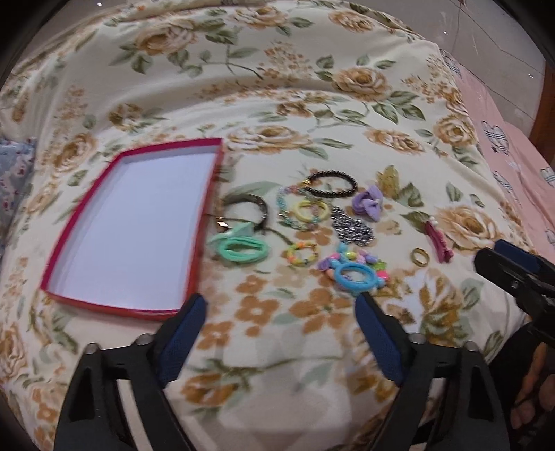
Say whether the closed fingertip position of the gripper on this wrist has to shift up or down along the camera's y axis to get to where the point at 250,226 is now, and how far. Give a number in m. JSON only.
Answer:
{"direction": "up", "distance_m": 0.045}

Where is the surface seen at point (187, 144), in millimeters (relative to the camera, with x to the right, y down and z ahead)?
(-160, -158, 314)

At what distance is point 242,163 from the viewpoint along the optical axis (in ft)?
0.99

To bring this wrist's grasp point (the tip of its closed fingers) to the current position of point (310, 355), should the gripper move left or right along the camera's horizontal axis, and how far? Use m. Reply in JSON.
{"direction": "right", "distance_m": 0.021}

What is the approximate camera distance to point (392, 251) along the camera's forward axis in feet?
0.66

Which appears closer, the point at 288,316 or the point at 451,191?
the point at 288,316

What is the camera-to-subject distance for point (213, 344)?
14.3 centimetres

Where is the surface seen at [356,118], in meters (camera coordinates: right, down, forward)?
(0.182, -0.289, 0.438)

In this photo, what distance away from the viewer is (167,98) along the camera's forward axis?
40.3cm

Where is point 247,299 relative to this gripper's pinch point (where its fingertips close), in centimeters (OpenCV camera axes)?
(-2.7, 1.6, 3.7)

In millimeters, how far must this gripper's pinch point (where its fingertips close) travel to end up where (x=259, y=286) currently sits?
48

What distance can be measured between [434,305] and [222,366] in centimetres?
19.2

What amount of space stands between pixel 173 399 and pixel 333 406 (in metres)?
0.11

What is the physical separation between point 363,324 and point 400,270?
11.6cm

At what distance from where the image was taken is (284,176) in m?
0.28

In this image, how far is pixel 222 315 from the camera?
15.9 cm

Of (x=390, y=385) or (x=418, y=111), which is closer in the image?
(x=390, y=385)

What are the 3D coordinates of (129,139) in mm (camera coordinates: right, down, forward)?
(-365, -237, 378)

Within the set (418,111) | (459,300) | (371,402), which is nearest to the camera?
(371,402)

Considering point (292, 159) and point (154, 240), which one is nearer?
point (154, 240)

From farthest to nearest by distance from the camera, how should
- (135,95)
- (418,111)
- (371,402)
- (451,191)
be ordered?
(418,111) → (135,95) → (451,191) → (371,402)

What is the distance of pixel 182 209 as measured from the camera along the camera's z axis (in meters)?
0.24

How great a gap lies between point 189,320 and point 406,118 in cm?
68.3

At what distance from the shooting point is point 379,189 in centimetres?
26.5

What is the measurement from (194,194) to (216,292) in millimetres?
148

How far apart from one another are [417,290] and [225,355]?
17.7cm

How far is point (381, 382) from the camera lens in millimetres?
117
